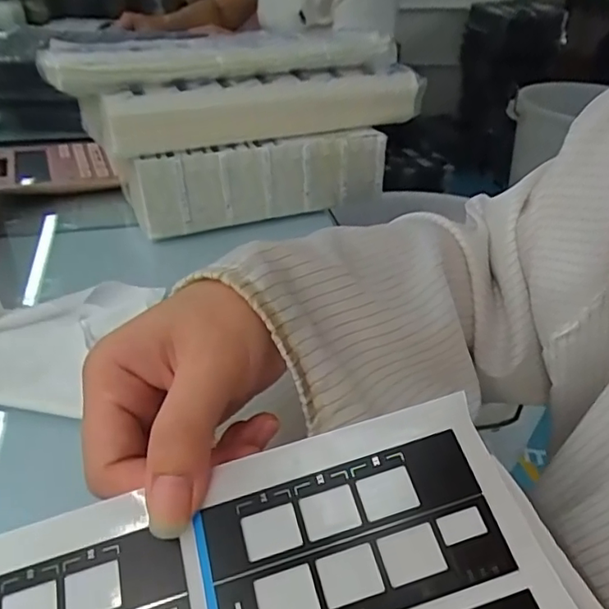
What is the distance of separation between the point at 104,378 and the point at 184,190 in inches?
10.71

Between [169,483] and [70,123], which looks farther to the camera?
[70,123]

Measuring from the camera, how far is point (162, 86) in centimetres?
42.9

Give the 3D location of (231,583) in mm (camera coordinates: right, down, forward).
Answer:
(-22, 84, 171)

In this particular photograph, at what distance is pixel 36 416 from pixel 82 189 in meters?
0.29

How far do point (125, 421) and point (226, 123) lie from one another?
0.990 ft

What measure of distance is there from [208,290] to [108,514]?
8.7cm

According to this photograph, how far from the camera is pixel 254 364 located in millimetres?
210

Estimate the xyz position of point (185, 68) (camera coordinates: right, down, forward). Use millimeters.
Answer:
(-89, -177, 425)

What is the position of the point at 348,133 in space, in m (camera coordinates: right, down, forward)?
(0.038, -0.149, 0.494)

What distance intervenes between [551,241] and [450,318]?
0.07 m

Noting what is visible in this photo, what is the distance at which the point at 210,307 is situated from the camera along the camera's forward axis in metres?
0.21

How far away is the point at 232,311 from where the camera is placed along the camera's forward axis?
214 mm

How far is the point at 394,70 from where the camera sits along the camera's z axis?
0.51 metres

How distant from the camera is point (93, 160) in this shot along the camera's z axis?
571mm

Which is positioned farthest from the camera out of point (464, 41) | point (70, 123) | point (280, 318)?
point (464, 41)

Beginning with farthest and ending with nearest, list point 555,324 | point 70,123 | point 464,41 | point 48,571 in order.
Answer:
point 464,41 → point 70,123 → point 555,324 → point 48,571

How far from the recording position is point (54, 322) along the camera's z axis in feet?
1.18

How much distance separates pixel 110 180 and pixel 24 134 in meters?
0.24

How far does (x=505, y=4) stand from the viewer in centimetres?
221.7

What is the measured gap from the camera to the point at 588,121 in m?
0.28

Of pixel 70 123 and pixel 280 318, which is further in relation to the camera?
pixel 70 123

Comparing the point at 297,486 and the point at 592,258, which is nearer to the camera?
the point at 297,486
